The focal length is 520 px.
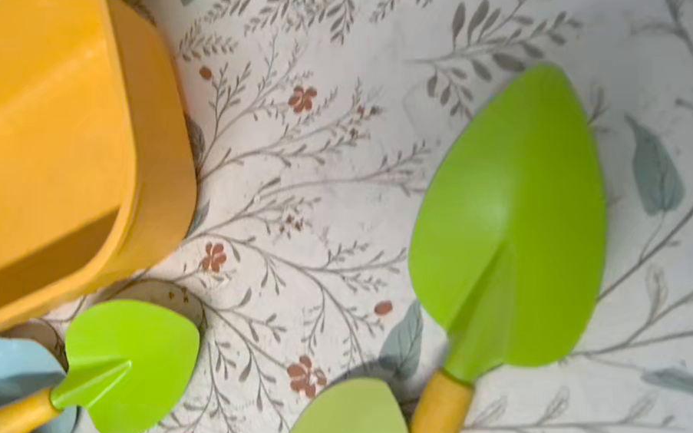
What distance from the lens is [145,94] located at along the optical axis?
0.24m

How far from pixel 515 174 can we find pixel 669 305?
7.0 cm

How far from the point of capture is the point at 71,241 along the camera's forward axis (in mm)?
314

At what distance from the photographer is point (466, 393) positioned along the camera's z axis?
0.21 m

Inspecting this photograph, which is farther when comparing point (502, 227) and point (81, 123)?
point (81, 123)

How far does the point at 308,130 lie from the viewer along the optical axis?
0.26 meters

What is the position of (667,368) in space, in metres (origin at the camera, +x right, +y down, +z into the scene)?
(0.113, 0.051, 0.206)

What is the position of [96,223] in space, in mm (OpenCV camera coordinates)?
(-160, 4, 308)

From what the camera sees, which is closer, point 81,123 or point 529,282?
point 529,282

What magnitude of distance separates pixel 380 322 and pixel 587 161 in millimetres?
104

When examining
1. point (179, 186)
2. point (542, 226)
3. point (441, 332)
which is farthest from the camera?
point (179, 186)

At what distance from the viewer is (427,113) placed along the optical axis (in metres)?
0.24

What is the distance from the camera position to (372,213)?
24.7 centimetres

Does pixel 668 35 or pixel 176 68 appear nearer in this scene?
pixel 668 35

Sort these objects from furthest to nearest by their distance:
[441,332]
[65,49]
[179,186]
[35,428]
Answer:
1. [65,49]
2. [35,428]
3. [179,186]
4. [441,332]

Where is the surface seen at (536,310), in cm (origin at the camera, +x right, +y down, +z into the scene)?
(6.9, 3.3, 20.7)

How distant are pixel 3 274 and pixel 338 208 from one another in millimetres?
259

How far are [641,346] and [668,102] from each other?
8.5cm

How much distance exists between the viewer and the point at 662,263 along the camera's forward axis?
0.21m

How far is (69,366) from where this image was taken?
0.29m

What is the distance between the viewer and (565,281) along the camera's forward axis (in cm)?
20.2

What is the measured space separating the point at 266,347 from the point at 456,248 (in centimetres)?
10.6

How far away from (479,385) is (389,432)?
0.138ft
